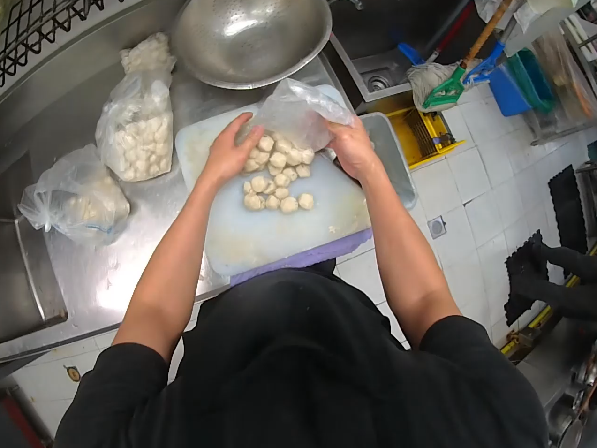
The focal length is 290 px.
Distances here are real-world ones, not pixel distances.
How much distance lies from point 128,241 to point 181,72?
43.1 centimetres

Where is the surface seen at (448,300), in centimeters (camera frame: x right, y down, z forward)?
(20.5, 10.3, 34.5)

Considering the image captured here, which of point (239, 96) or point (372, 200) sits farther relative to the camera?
point (239, 96)

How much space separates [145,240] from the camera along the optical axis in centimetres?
59.2

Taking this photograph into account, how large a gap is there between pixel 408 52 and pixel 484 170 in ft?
3.21

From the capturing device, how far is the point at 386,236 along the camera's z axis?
1.417 ft

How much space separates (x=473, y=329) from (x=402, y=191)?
0.86m

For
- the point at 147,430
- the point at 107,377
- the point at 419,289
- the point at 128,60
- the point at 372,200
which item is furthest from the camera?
the point at 128,60

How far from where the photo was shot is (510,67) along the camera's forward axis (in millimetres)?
1360

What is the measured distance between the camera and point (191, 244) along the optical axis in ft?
1.36

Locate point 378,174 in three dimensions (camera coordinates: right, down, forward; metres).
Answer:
(0.132, -0.081, 0.458)

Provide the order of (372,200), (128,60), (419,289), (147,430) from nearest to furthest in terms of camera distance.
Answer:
1. (147,430)
2. (419,289)
3. (372,200)
4. (128,60)

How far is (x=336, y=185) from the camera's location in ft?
1.97

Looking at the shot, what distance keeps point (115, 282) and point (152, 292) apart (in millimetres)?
336

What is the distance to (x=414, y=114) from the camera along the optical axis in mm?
1146

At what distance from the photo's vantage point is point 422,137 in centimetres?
118.4

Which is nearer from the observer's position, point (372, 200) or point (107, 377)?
point (107, 377)

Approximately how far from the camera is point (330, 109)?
1.336 ft

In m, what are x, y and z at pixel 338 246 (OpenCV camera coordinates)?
(0.085, 0.049, 0.612)

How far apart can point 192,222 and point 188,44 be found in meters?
0.42

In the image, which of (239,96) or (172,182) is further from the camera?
(239,96)

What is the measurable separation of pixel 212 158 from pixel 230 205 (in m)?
0.13

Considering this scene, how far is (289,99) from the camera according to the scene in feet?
1.49
